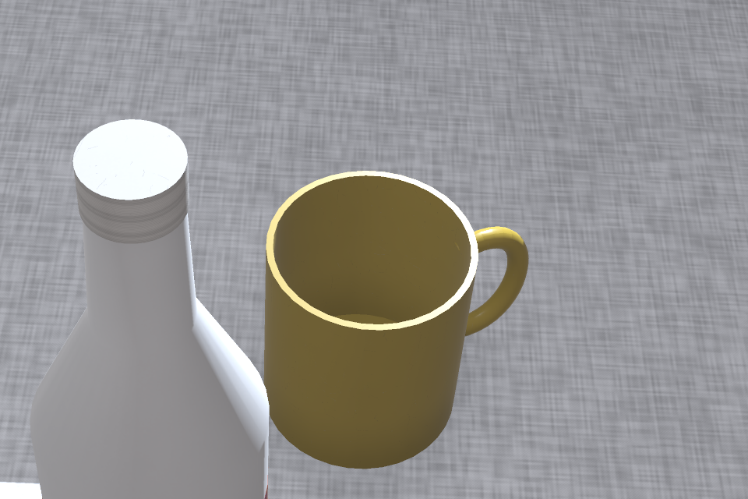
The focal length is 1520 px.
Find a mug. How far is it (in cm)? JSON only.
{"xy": [373, 277], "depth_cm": 73.5}
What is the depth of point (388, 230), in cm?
70.8
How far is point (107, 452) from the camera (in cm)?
45.5
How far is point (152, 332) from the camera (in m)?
0.434
